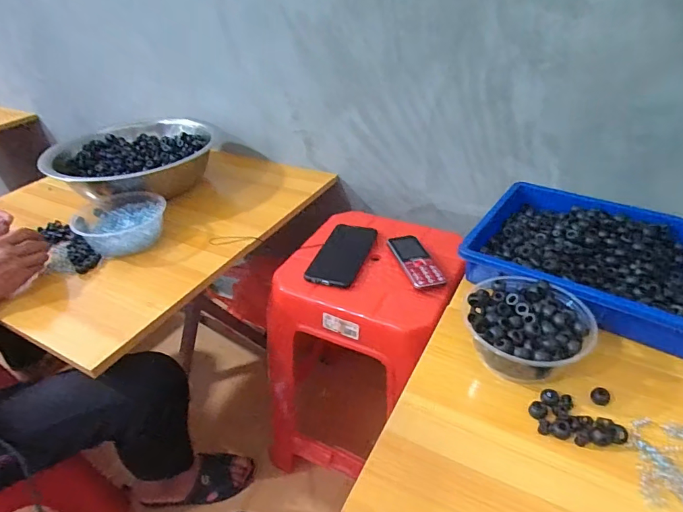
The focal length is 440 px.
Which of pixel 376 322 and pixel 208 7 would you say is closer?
pixel 376 322

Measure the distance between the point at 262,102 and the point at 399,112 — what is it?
33.7 centimetres

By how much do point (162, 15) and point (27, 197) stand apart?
521 millimetres

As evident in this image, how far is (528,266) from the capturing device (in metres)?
0.574

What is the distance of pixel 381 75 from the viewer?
0.804m

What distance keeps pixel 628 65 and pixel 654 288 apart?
0.316 metres

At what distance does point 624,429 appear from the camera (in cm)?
41.8

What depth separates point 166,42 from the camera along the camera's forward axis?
1087 mm

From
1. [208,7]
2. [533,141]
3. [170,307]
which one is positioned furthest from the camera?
[208,7]

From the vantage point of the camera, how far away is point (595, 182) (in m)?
0.702

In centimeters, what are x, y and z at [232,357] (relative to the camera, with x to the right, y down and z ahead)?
(-29.4, 27.5, 118.6)

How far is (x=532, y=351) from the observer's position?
0.441 metres

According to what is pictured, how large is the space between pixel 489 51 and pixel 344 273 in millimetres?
418

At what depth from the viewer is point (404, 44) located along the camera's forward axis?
75.8cm

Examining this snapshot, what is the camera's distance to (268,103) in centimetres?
97.7

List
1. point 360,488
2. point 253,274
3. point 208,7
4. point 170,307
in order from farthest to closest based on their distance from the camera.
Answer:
point 253,274 > point 208,7 > point 170,307 > point 360,488

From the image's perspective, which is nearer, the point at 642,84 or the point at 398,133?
the point at 642,84

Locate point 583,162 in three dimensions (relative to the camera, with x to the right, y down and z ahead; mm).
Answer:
(387, -149, 700)

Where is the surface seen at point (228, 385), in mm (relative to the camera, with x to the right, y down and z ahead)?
(-292, 336, 1134)

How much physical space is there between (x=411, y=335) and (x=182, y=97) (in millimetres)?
875

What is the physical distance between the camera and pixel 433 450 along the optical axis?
432 millimetres

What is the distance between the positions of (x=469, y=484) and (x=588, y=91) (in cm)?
57.9
